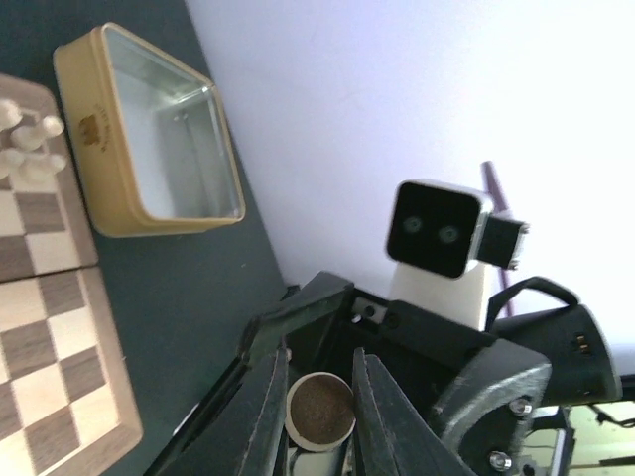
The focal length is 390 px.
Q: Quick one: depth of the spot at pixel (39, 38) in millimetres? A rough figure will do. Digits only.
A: 335
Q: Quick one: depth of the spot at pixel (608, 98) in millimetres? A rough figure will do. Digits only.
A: 557
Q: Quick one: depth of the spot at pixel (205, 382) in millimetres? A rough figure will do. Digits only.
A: 429
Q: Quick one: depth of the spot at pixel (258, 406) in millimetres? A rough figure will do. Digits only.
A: 67
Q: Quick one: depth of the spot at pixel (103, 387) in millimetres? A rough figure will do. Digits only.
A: 286
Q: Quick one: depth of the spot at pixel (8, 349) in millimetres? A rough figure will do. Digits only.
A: 232
